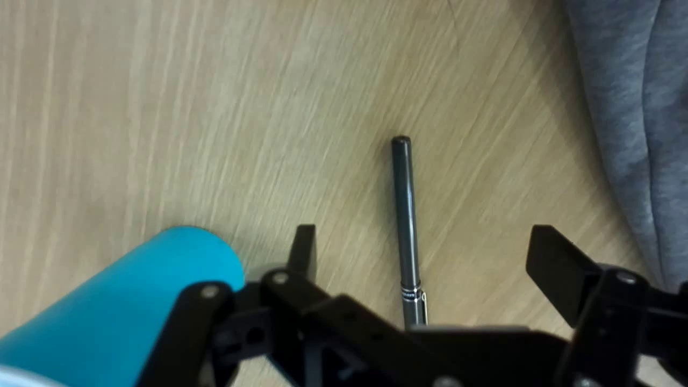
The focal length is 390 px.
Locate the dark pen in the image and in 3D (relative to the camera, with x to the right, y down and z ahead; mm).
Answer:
(406, 215), at (29, 10, 193)

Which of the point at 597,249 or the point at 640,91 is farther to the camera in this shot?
the point at 597,249

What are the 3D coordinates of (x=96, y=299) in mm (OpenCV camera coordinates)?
(-98, 41, 154)

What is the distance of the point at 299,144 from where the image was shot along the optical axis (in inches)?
7.67

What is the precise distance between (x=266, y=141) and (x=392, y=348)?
0.456ft

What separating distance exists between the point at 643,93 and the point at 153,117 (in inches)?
8.56

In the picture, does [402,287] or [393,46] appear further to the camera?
[402,287]

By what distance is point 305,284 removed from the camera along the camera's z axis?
11.4 cm

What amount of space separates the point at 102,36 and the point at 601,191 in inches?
9.64

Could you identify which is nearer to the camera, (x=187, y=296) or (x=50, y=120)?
(x=187, y=296)

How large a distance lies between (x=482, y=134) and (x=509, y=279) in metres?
0.083

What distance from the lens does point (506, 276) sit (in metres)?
0.210

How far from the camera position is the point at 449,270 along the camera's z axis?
21.3 cm

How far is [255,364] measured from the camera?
10.30 inches

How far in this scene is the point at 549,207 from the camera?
0.192 m

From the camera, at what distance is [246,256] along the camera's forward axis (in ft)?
0.744

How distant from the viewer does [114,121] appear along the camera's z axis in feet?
0.667

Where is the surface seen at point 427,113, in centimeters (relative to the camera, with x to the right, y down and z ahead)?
(3.7, -3.7, 18.1)
